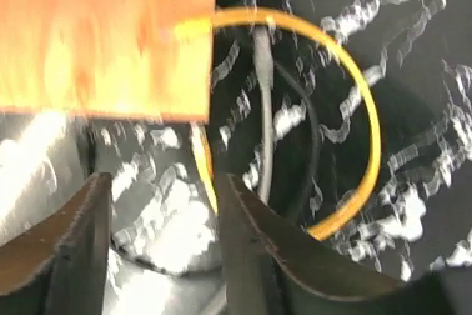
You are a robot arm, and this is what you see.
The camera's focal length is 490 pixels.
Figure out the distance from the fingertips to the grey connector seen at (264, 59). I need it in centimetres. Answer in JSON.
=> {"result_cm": 28.1}
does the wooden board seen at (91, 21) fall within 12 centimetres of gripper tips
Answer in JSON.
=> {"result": false}
